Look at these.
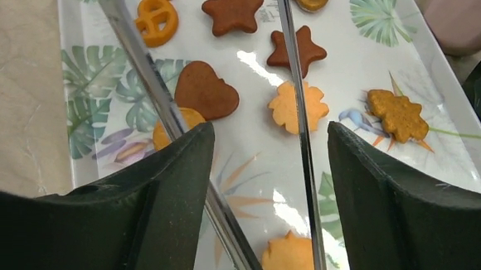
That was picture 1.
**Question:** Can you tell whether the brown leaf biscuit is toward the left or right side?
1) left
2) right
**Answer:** 2

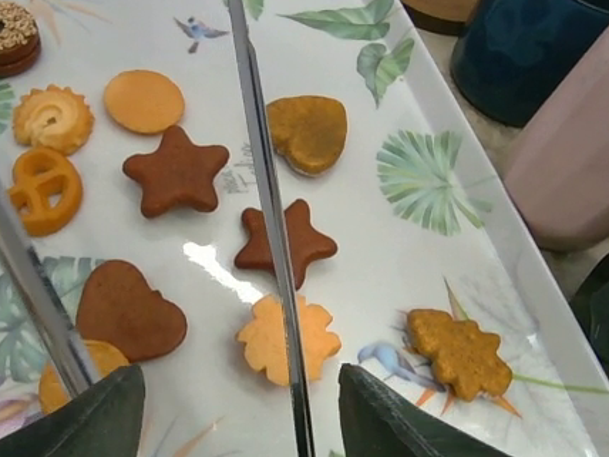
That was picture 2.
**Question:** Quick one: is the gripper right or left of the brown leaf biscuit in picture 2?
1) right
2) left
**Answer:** 2

